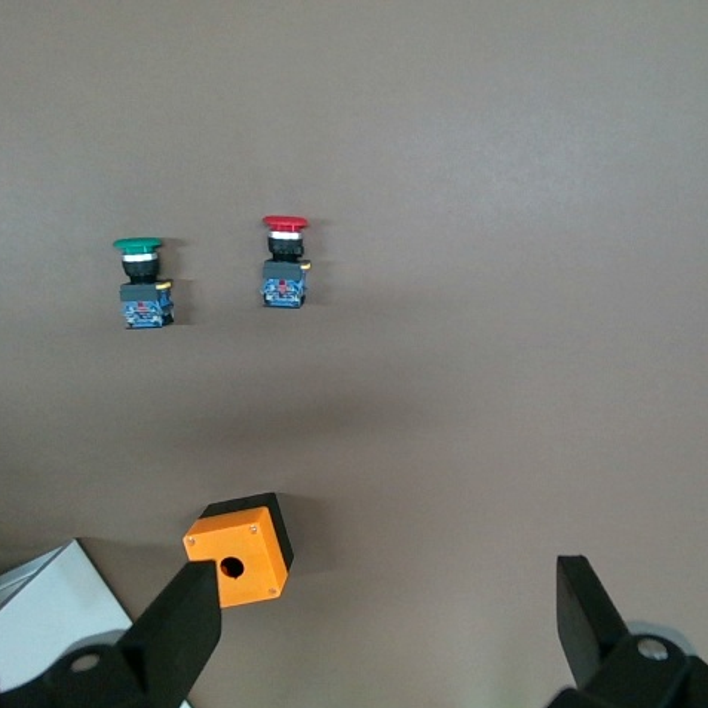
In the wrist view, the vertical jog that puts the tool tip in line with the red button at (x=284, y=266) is 3.9 inches up.
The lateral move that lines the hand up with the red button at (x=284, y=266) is 4.3 inches left.
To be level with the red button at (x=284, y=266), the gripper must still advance 13.6 inches.
